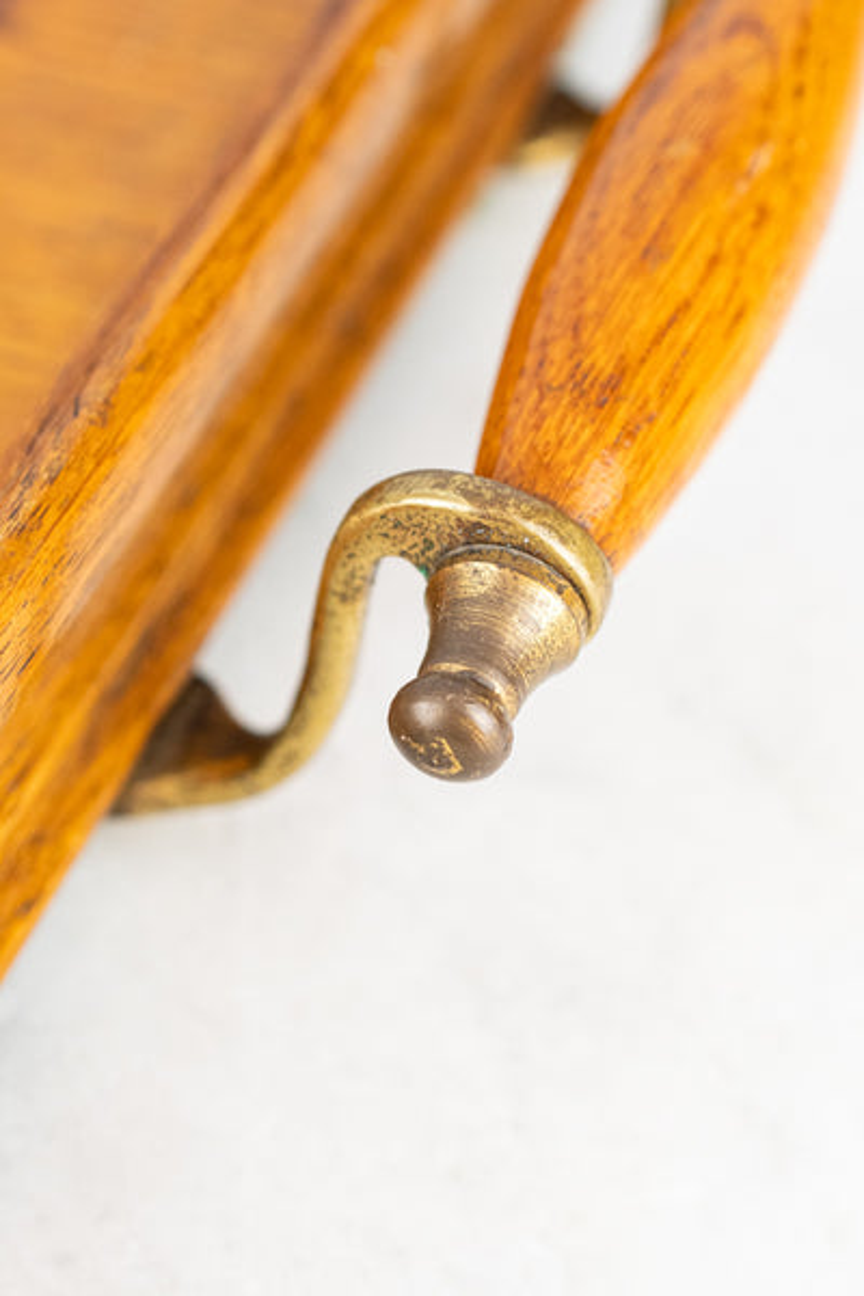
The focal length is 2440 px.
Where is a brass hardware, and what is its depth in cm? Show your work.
Pixel: (471, 579)
Opposite edges: (117, 808), (584, 532)
Apparent size = √((584 - 117)² + (808 - 532)²) = 542 px
Physical size ≈ 5.3 cm
Depth = focal length × physical size / apparent size = 2440 × 5.3 / 542 = 23.9 cm
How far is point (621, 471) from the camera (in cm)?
24.6
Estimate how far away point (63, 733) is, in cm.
27.1
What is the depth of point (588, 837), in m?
0.311
